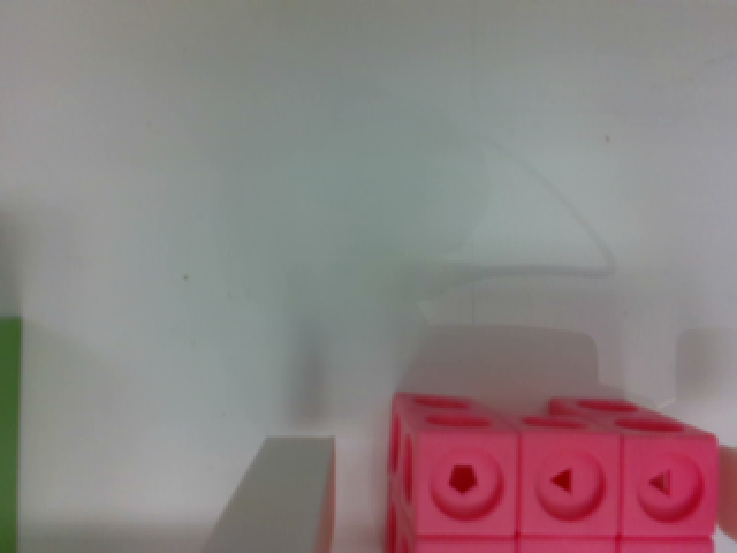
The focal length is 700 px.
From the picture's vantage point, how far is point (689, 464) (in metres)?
0.137

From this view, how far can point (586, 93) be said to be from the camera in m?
0.174

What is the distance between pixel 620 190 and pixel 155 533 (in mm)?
138

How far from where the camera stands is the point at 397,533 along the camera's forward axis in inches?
5.97

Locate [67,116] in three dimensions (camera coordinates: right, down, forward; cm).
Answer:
(-6.9, -3.6, 16.3)

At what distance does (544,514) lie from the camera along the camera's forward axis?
0.133 metres

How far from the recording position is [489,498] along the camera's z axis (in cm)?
13.4

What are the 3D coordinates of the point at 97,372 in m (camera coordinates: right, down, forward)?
(-0.063, 0.022, 0.163)

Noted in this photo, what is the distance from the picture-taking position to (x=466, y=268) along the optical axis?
0.172 meters

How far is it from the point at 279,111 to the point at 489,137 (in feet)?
0.167

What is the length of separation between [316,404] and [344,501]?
0.94 inches

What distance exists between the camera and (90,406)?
0.536ft

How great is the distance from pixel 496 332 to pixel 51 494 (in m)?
0.110

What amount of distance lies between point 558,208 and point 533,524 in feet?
0.251

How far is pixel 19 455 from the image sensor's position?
16.1 centimetres

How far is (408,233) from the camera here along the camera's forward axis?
0.170 m

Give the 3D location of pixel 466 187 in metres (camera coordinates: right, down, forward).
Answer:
(0.023, -0.021, 0.172)

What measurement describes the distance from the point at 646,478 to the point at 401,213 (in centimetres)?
7.8
